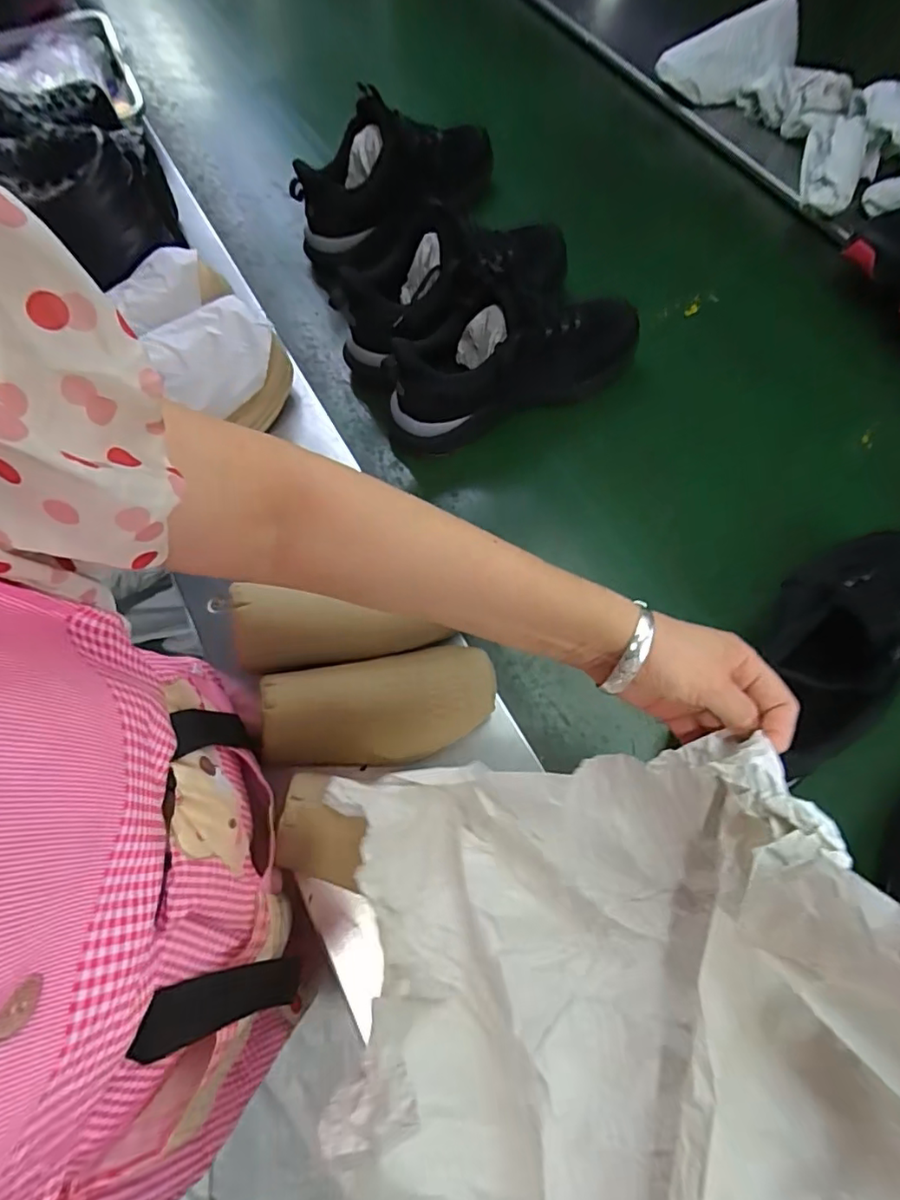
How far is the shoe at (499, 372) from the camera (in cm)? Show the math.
Edges: (388, 404), (636, 308)
Actual span parallel to the image plane: about 30.7 cm
Span in pixels = sqrt((636 - 388)^2 + (404 - 308)^2) = 266 px
Focal length: about 560 px
Depth = focal length * actual span / span in pixels = 560 * 30.7 / 266 = 64.6 cm
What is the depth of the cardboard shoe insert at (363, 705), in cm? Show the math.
Edges: (261, 737), (496, 695)
Actual span parallel to the image plane: about 21.3 cm
Span in pixels = sqrt((496 - 261)^2 + (737 - 695)^2) = 239 px
Depth = focal length * actual span / span in pixels = 560 * 21.3 / 239 = 49.9 cm
